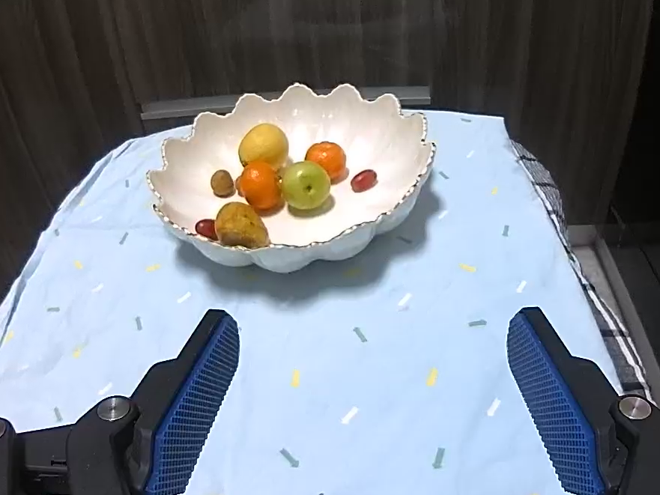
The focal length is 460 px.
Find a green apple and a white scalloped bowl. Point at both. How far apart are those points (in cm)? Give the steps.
Green apple: at (305, 180), depth ≈ 43.3 cm
White scalloped bowl: at (384, 140), depth ≈ 50.9 cm
Offset across the image ≈ 8.9 cm
Depth offset = 50.9 - 43.3 = 7.6 cm
Straight-line distance = √(offset across the image² + depth offset²) = √(8.9² + 7.6²) = 11.7 cm
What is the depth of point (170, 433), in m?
0.071
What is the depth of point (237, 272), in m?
0.400
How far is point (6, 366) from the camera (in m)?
0.294
